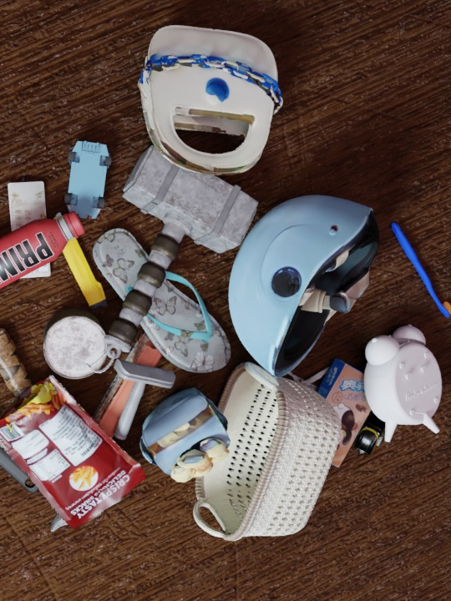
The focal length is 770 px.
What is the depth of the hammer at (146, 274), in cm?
105.9
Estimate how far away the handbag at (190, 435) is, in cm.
108.1
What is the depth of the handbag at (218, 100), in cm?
103.7
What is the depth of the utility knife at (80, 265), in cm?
111.0
